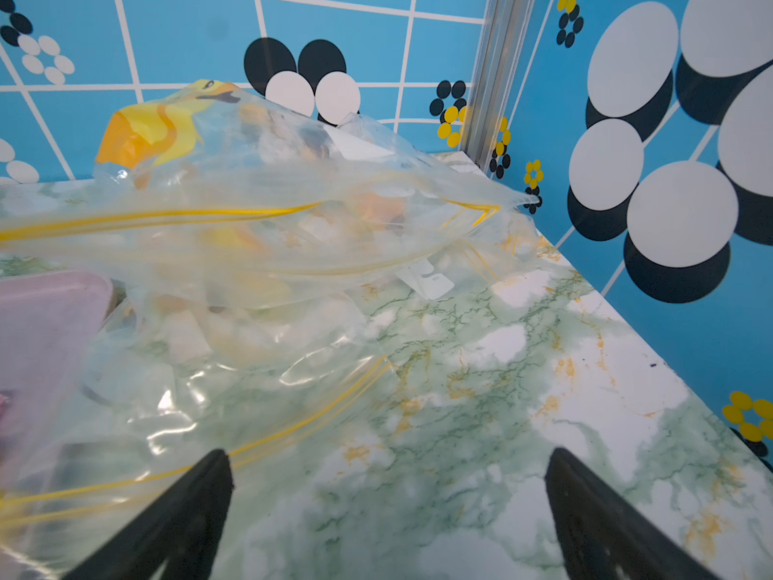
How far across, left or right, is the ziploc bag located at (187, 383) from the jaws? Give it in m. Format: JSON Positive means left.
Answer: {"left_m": 0.114}
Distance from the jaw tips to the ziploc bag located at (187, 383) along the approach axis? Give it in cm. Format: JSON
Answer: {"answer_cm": 8.3}
